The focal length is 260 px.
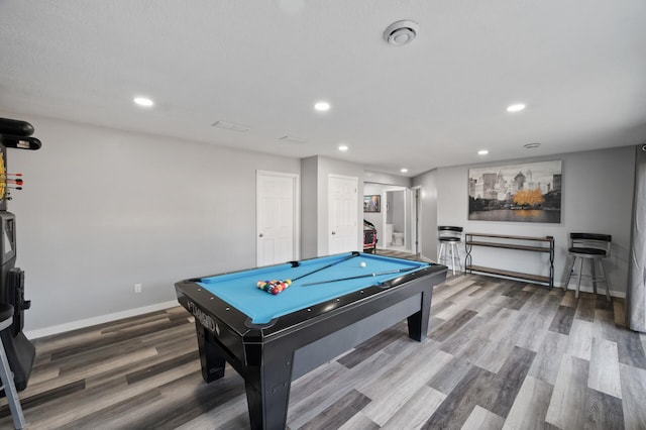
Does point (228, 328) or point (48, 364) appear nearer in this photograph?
point (228, 328)

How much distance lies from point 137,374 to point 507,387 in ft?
9.74

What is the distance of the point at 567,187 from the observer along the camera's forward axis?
4551 millimetres

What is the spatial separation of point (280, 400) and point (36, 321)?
3107 millimetres

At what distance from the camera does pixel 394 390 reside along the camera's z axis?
2.01 meters

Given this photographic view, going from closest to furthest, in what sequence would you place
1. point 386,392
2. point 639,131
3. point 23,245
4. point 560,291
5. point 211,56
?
point 211,56 → point 386,392 → point 23,245 → point 639,131 → point 560,291

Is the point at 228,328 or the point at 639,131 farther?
the point at 639,131

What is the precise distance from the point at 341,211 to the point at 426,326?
293 centimetres

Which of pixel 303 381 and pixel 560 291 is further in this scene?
pixel 560 291

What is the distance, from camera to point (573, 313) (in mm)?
3457

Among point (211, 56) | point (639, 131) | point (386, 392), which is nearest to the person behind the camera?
point (211, 56)

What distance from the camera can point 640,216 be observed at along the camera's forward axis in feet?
9.82

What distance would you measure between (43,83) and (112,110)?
1.88 feet

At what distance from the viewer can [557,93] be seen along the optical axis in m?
2.19

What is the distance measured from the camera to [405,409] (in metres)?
1.82

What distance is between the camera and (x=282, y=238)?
4871 millimetres

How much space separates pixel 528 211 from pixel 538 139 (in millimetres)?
1799

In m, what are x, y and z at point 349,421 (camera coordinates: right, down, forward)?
(0.17, 1.34, 1.70)

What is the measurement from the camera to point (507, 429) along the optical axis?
1647 millimetres

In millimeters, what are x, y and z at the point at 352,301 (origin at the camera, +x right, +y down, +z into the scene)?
(195, 566, 1724)

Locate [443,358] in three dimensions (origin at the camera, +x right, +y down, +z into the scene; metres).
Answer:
(1.12, 1.33, 2.43)

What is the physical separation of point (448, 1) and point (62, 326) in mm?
4486

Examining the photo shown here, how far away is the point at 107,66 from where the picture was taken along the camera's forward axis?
1.79 m
